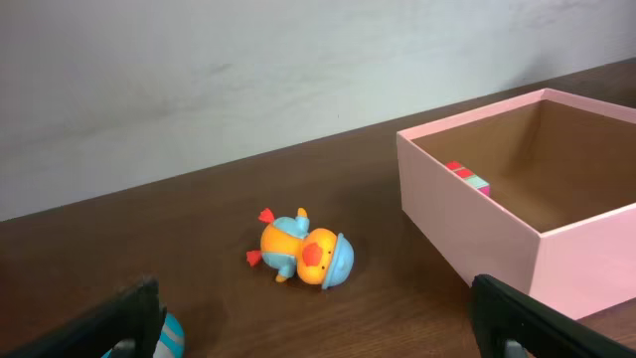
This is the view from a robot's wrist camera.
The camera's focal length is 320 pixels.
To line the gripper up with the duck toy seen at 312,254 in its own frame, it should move 0.6 centimeters to the left and 11.6 centimeters down.
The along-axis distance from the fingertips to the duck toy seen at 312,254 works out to 16.1 centimeters.
